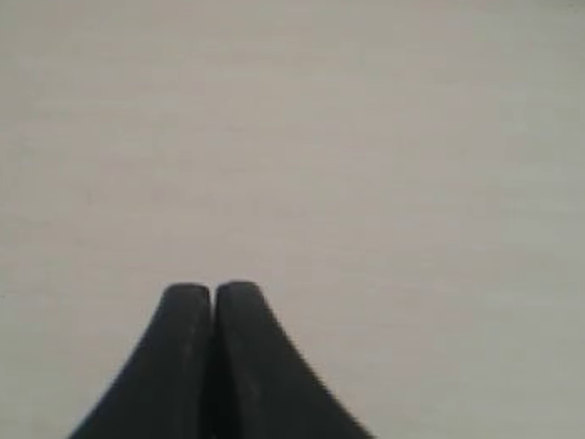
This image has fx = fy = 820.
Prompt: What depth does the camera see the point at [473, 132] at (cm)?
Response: 49.0 cm from the camera.

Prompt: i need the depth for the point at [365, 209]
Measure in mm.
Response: Roughly 431 mm.

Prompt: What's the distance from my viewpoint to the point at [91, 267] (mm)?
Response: 387 mm, roughly.

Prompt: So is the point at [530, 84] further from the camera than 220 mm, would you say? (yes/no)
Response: Yes

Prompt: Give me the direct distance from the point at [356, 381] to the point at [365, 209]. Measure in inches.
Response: I get 4.3 in.

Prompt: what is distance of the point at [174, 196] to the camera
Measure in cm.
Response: 43.0 cm from the camera.

